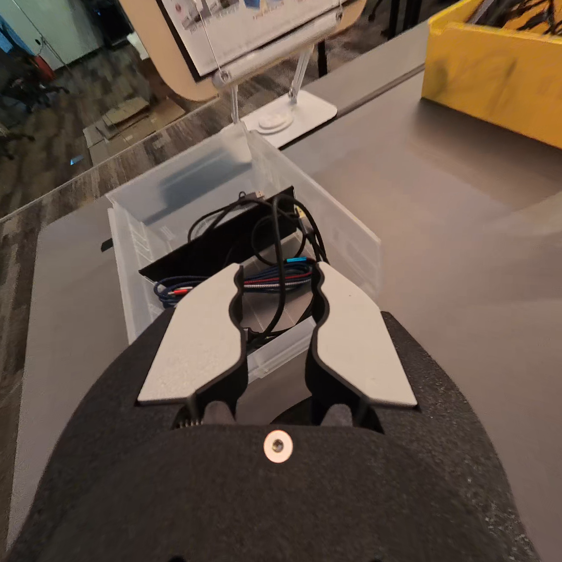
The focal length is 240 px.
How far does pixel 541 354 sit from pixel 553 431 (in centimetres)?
6.0

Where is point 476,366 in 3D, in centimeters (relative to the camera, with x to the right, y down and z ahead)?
(18.0, 7.8, 21.6)

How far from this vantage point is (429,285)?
10.32 inches

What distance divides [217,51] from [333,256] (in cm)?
32.0

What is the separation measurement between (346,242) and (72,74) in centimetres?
698.0

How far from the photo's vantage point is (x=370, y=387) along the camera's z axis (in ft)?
0.215

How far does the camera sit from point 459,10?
0.358 meters

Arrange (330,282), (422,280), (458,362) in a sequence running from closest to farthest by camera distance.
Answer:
(330,282) → (458,362) → (422,280)

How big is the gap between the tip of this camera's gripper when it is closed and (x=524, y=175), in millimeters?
375

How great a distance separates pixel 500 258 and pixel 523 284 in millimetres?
34

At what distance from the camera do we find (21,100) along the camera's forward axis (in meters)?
3.688

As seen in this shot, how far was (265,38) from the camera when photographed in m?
0.330

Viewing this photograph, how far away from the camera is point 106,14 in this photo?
411.7 centimetres

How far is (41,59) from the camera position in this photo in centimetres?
446.2

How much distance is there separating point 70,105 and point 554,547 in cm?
544.8

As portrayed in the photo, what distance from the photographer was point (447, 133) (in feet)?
1.221

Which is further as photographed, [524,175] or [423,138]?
[423,138]

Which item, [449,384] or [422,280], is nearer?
[449,384]

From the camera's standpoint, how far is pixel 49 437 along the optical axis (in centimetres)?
27.4

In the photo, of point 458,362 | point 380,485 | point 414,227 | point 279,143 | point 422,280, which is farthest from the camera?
point 279,143

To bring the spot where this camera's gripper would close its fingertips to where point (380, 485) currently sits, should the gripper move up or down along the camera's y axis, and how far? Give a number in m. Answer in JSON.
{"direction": "down", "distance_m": 0.047}

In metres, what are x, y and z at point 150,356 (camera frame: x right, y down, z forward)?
(-0.040, 0.023, 0.072)

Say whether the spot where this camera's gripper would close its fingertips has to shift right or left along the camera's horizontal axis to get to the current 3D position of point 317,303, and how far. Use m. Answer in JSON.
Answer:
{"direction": "right", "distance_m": 0.017}

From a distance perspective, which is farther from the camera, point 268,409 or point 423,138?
point 423,138

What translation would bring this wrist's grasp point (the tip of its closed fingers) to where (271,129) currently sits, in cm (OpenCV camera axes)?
(-1.8, -29.9, 33.5)

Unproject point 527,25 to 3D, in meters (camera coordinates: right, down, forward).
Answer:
(0.402, -0.416, 0.384)

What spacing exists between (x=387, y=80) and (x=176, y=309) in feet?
2.081
